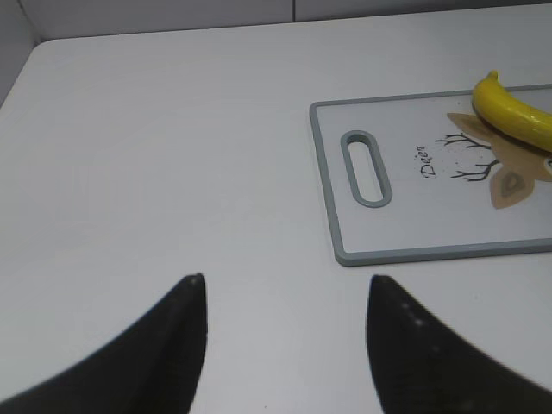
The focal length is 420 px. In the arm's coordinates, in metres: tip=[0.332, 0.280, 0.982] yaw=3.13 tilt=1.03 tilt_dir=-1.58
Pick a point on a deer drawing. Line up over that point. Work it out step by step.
Deer drawing: at (526, 164)
Where the gripper would land: below the image
Offset right in the image ≈ 0.252 m
Offset up in the image ≈ 0.252 m
Image right, in the arm's axes = (cos(yaw), sin(yaw)) = (cos(3.13), sin(3.13)) = (-1.000, 0.012)
Image up, in the arm's axes = (-sin(yaw), cos(yaw)) = (-0.012, -1.000)
Move = offset right · image right + offset up · image up = 0.252 · (-1.000, 0.012) + 0.252 · (-0.012, -1.000) = (-0.255, -0.249) m
Goal = tip + move = (0.332, 0.280) + (-0.255, -0.249) = (0.077, 0.031) m
Length of the move = √((-0.255)² + (-0.249)²) = 0.356 m
Lined up to begin with (within 0.02 m)? 0.356 ≥ 0.02, so no
